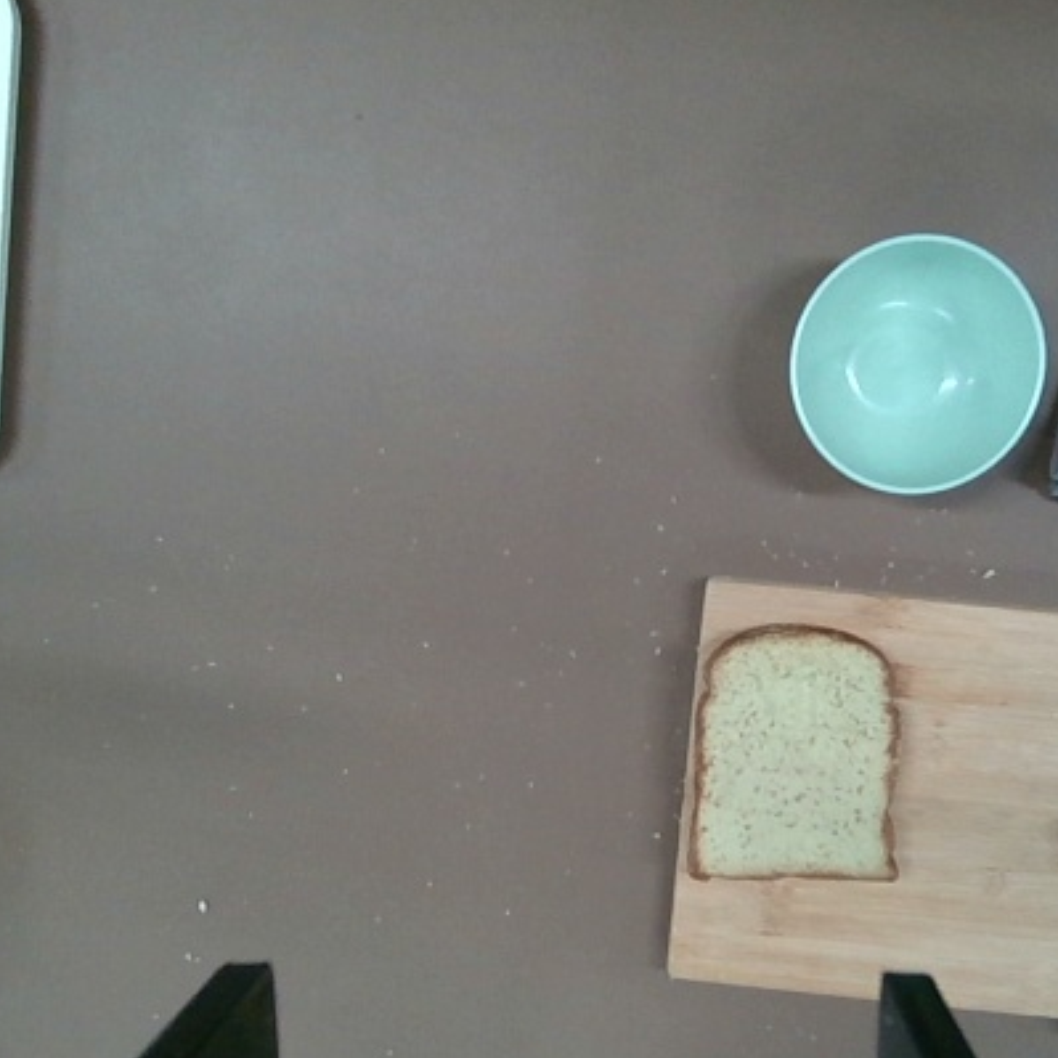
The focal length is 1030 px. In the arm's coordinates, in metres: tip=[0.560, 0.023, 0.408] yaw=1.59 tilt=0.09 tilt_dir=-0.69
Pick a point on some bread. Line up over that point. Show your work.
Bread: at (796, 722)
Where the gripper would land: (672, 592)
Error right in the image ≈ 0.067 m
Error up in the image ≈ -0.065 m
Image right, in the arm's axes = (cos(yaw), sin(yaw)) = (cos(1.59), sin(1.59)) = (-0.019, 1.000)
Image up, in the arm's axes = (-sin(yaw), cos(yaw)) = (-1.000, -0.019)
Move = error right * image right + error up * image up = 0.067 * (-0.019, 1.000) + (-0.065) * (-1.000, -0.019) = (0.064, 0.068) m
Target = tip + move = (0.560, 0.023) + (0.064, 0.068) = (0.624, 0.091) m
Distance to move = sqrt(0.064^2 + 0.068^2) = 0.093 m
Lined up already (within 0.02 m)? 0.093 >= 0.02, so no
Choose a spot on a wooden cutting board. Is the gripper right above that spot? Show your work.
Wooden cutting board: at (1003, 775)
Where the gripper would land: (672, 592)
Error right in the image ≈ 0.182 m
Error up in the image ≈ -0.100 m
Image right, in the arm's axes = (cos(yaw), sin(yaw)) = (cos(1.59), sin(1.59)) = (-0.019, 1.000)
Image up, in the arm's axes = (-sin(yaw), cos(yaw)) = (-1.000, -0.019)
Move = error right * image right + error up * image up = 0.182 * (-0.019, 1.000) + (-0.100) * (-1.000, -0.019) = (0.097, 0.184) m
Target = tip + move = (0.560, 0.023) + (0.097, 0.184) = (0.657, 0.207) m
Distance to move = sqrt(0.097^2 + 0.184^2) = 0.208 m
Lined up (within 0.02 m)? 0.208 >= 0.02, so no
